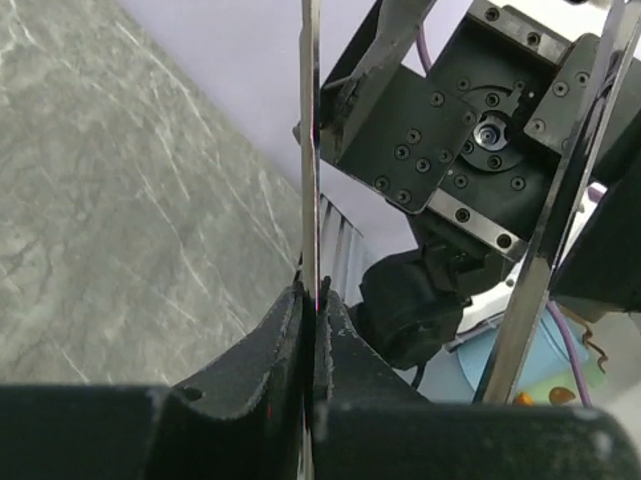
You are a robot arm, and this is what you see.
(1) Range to point x=527, y=207 in centimetres? Return JSON.
Solution: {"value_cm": 22.0}
(2) Range to point x=455, y=116 in centimetres? Return JSON.
Solution: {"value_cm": 20.9}
(3) Range to point x=186, y=108 in centimetres? Return JSON.
Solution: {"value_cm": 57.2}
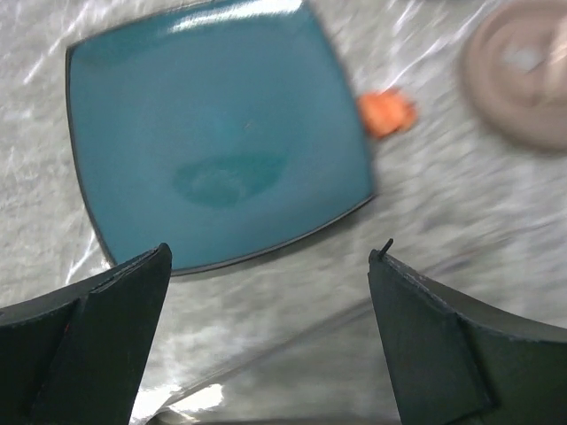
(4) Range to point x=182, y=145 in centimetres? Return JSON.
Solution: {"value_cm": 23.1}
(5) Range to point x=43, y=29 in centimetres? Return JSON.
Solution: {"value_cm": 26.6}
(6) Range to point x=536, y=94 in centimetres? Return JSON.
Solution: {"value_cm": 23.2}
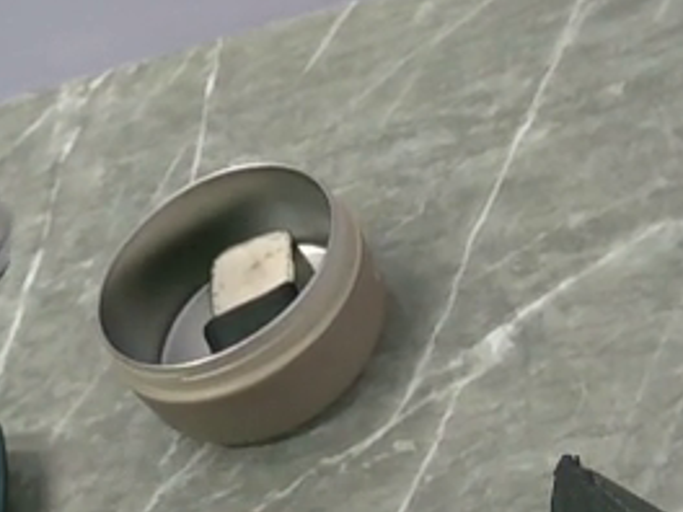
(7) Range to point x=617, y=298 in centimetres? Return JSON.
Solution: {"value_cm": 38.9}
(8) Range to point x=19, y=412 in centimetres? Return JSON.
Solution: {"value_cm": 48.2}
(9) Range to point x=53, y=391 in centimetres? Return JSON.
Solution: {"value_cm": 48.3}
